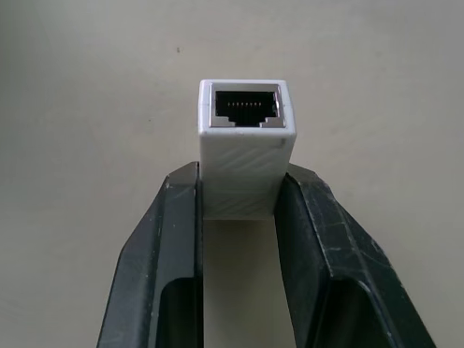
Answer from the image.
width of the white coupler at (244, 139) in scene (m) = 0.02
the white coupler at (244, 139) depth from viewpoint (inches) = 3
